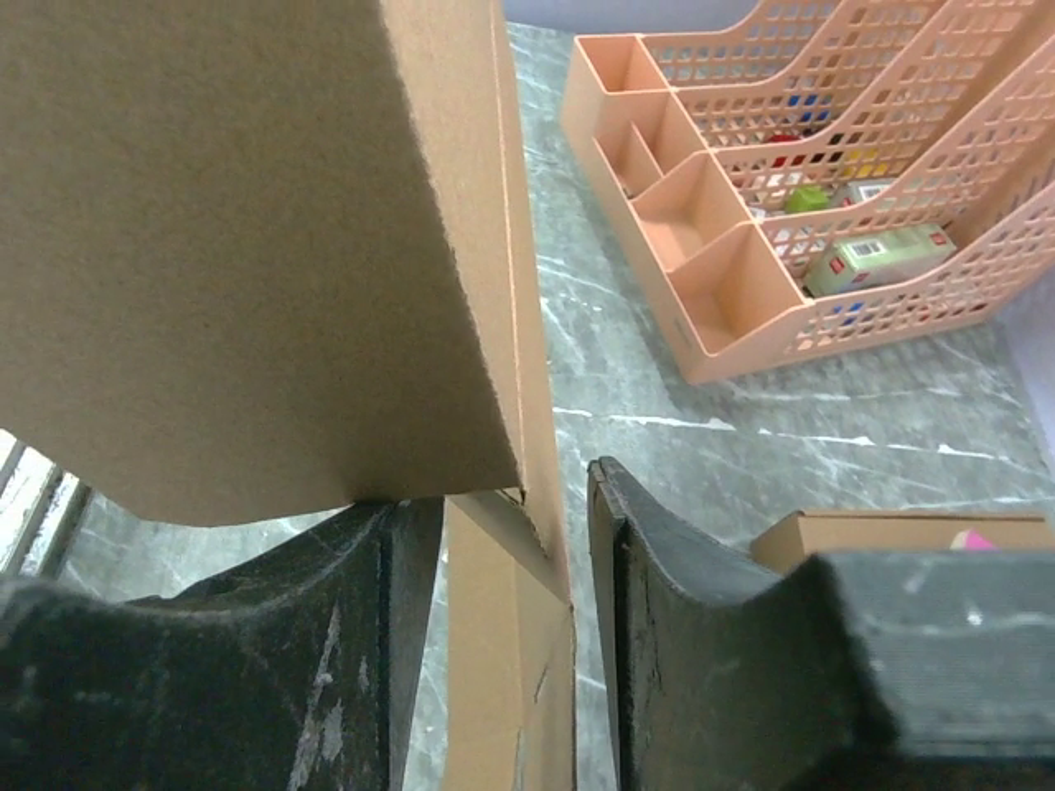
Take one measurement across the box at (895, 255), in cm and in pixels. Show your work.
True size ≈ 12.8 cm
Edge pixels: (806, 273), (953, 244)
Apparent size = √((953 - 806)² + (273 - 244)²) = 150 px
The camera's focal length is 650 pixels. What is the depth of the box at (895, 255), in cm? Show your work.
Depth = focal length × true size / apparent size = 650 × 12.8 / 150 = 55.5 cm
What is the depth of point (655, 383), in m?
0.510
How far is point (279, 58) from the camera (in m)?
0.055
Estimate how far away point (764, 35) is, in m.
0.632
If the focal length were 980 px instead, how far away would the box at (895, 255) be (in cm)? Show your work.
Depth = focal length × true size / apparent size = 980 × 12.8 / 150 = 83.6 cm
